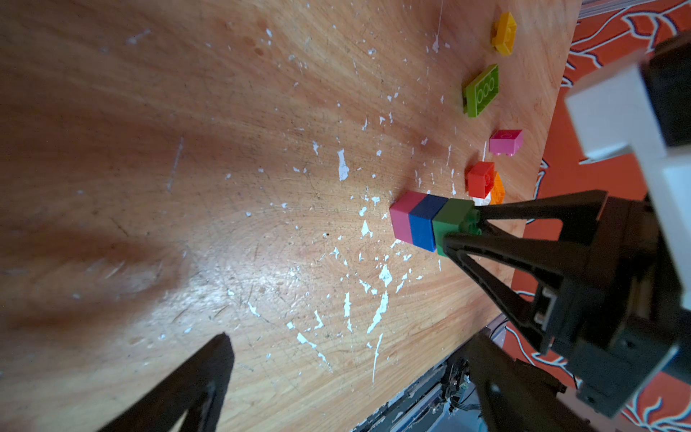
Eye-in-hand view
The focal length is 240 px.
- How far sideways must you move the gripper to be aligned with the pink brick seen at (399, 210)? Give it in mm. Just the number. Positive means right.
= 42
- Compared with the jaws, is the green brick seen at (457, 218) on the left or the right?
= right
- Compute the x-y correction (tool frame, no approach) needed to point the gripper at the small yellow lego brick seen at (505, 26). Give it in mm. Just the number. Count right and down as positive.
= [174, -137]
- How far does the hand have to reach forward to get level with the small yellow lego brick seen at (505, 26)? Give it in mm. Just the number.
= 265
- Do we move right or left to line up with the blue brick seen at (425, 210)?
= right
